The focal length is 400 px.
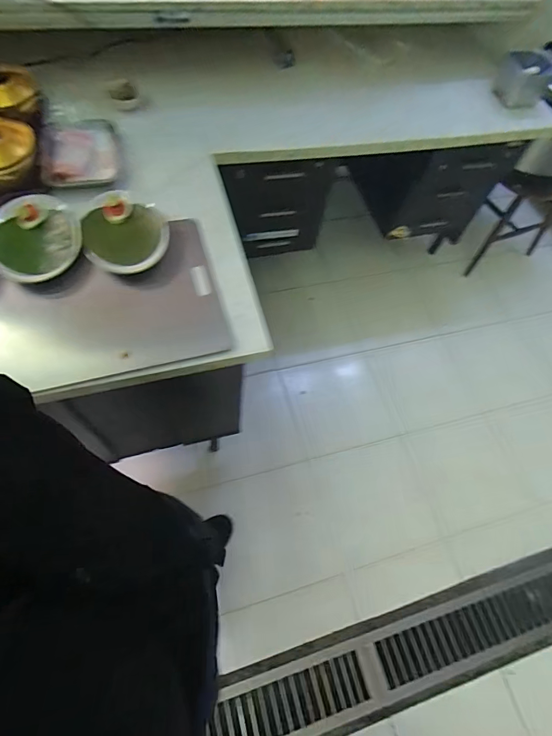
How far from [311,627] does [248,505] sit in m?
0.429

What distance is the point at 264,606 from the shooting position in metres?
1.297

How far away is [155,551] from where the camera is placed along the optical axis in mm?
464

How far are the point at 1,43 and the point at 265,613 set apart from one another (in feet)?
5.668

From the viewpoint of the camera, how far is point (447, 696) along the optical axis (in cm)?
126.5

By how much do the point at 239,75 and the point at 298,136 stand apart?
0.337 metres

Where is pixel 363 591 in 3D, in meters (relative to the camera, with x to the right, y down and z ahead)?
(0.292, 0.745, 1.328)

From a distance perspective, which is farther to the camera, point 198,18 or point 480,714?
point 480,714

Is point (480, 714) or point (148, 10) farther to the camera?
point (480, 714)

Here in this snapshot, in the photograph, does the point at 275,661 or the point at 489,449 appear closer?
the point at 275,661

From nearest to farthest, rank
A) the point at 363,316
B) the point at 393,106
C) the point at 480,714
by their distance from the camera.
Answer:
the point at 480,714 → the point at 393,106 → the point at 363,316

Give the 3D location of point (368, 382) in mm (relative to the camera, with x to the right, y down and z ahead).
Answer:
(398, 64, 1710)

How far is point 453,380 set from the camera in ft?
5.718

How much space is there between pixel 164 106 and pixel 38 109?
42.4 cm

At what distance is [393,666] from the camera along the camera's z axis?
4.129ft

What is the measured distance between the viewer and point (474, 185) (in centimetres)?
154.0

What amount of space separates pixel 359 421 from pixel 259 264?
787 mm

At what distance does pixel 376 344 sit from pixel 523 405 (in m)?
0.667

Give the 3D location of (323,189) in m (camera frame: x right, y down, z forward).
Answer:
(0.171, -0.638, 1.425)

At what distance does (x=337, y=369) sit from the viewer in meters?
1.732

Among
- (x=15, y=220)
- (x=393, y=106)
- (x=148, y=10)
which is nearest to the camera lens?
(x=15, y=220)

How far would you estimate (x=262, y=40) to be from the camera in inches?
49.17

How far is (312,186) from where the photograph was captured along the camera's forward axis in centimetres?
140.0
